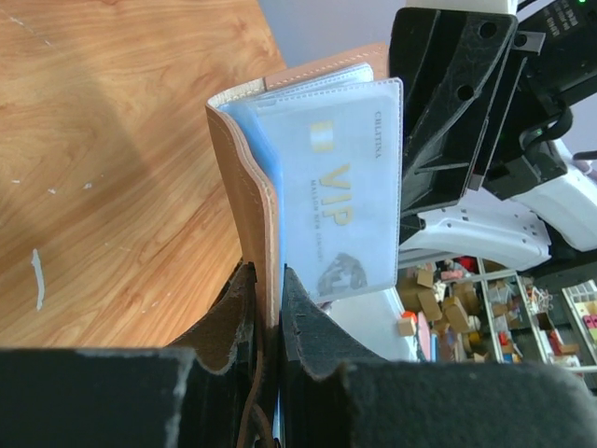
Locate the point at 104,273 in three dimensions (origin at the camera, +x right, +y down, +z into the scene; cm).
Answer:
(-12.6, 3.2, 25.2)

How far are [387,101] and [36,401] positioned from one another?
0.15 meters

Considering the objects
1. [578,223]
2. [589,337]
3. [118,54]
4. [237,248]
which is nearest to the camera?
[118,54]

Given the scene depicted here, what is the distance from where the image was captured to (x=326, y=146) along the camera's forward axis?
0.16 meters

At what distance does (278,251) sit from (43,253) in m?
0.18

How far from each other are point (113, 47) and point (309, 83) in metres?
0.24

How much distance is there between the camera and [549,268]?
0.50 meters

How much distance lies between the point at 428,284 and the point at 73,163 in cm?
442.2

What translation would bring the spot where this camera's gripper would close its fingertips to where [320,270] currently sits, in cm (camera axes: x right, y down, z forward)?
(2.0, 0.2, 3.2)

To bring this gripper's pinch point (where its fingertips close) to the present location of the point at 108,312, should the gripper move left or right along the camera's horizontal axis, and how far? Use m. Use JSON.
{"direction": "left", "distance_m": 0.110}

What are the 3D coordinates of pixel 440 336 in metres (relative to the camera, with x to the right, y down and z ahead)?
(1.482, 1.179, 4.299)

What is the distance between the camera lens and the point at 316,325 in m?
0.09

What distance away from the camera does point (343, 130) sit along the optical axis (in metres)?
0.16

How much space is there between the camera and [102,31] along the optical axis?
0.998ft

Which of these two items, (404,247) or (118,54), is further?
(404,247)

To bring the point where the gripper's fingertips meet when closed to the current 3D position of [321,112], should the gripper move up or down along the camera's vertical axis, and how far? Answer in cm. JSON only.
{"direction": "up", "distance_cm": 6.1}

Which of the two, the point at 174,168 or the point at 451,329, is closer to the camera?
the point at 174,168

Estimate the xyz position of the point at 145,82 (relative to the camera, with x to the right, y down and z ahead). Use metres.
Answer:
(-0.131, -0.121, 0.337)

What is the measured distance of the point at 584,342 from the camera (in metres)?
4.04

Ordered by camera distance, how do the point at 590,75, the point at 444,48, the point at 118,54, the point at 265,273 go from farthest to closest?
the point at 118,54
the point at 590,75
the point at 444,48
the point at 265,273

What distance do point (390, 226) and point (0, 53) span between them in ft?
0.80

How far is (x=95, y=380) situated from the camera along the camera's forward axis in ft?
0.10

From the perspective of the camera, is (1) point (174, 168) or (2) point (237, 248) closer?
(1) point (174, 168)

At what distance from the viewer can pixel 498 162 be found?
32.7cm

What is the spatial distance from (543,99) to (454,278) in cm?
474.5

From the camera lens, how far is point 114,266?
0.26m

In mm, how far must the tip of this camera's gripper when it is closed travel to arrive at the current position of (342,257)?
46
